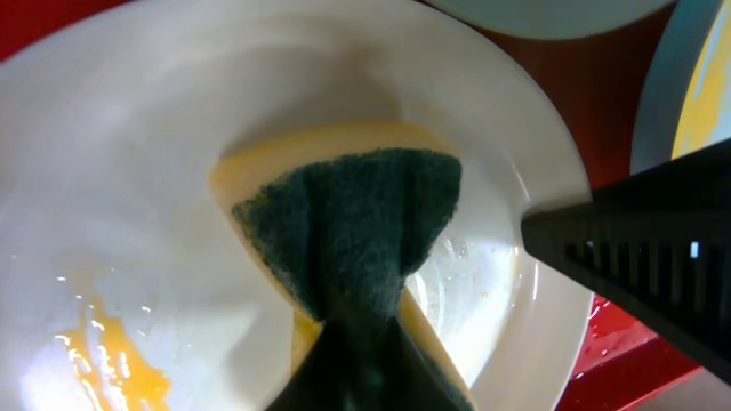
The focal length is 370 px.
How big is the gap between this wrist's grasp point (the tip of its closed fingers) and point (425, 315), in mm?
42

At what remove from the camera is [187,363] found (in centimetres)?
10.8

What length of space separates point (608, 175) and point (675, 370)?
0.378 ft

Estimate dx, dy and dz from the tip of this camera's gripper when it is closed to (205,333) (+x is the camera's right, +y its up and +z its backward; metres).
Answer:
(-0.045, -0.003, -0.011)

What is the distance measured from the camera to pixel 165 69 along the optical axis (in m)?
0.080

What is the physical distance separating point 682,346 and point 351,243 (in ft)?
0.317

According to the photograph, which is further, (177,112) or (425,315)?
(425,315)

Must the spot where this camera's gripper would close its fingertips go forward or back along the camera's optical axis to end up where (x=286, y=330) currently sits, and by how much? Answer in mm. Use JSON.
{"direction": "forward", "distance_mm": 19}

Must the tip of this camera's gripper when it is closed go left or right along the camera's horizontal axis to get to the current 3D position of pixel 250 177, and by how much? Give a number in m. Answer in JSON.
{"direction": "left", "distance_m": 0.027}

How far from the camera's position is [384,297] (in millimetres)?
81

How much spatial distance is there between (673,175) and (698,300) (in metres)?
0.035

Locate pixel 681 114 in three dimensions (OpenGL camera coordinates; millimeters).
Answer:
(117, 34, -136)

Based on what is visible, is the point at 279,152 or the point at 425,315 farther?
the point at 425,315

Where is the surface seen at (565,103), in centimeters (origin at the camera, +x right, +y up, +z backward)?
(6.9, 3.6, -12.7)

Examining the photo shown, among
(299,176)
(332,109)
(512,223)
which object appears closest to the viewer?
(299,176)

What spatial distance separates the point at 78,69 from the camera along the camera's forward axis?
0.243ft

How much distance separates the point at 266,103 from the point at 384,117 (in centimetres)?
3.2

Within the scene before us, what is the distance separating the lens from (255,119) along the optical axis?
0.303 ft

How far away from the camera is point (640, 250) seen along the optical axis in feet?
0.341

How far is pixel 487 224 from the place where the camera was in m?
0.127

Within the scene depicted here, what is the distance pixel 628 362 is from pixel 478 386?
0.298 ft

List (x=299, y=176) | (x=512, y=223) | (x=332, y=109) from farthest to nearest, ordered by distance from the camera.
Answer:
(x=512, y=223) > (x=332, y=109) > (x=299, y=176)

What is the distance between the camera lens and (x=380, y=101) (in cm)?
10.2

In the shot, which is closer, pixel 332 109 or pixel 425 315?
pixel 332 109

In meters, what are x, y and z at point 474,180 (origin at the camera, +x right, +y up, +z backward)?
(0.035, 0.008, -0.119)

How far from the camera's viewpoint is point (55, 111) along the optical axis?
7.6 cm
